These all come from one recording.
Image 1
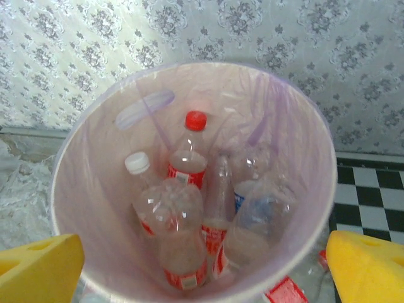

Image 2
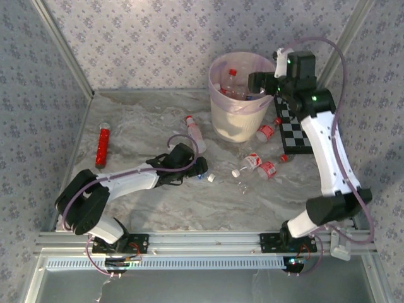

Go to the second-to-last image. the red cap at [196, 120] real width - 0.030 m
